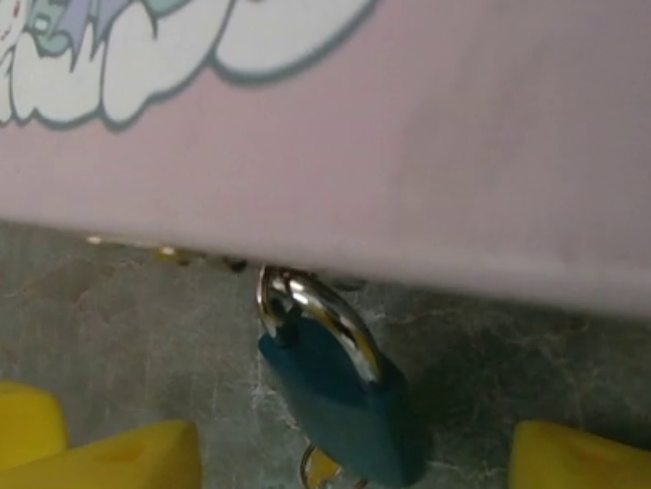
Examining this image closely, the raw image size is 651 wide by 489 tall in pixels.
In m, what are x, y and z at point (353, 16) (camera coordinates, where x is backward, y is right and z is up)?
(-0.036, 0.002, 0.013)

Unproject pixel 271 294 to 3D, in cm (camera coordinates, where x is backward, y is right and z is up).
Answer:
(-9.2, -0.8, -0.7)

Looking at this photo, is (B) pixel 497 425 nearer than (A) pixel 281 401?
Yes

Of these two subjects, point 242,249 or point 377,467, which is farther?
point 377,467

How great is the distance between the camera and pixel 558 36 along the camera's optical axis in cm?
2.8

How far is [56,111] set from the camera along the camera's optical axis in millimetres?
63

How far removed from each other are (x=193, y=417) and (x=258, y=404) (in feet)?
0.090

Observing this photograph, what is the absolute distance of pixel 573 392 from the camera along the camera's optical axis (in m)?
0.097

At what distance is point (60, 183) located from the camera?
2.37 inches

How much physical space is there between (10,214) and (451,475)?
82mm

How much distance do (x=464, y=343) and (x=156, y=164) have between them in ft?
0.255

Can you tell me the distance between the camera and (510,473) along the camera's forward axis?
9.5 cm

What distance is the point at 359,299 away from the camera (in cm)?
13.1

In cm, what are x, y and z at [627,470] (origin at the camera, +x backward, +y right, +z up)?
(-7.4, 3.6, -2.7)

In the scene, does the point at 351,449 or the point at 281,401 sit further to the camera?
the point at 281,401

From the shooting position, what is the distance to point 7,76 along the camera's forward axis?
74 mm

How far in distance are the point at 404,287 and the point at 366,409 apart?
3.6 centimetres

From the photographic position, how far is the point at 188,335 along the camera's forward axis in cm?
17.4

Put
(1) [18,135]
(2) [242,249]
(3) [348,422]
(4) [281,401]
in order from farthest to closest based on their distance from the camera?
(4) [281,401]
(3) [348,422]
(1) [18,135]
(2) [242,249]

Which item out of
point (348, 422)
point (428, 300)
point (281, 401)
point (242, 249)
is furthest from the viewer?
point (281, 401)

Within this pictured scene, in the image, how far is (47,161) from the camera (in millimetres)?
63
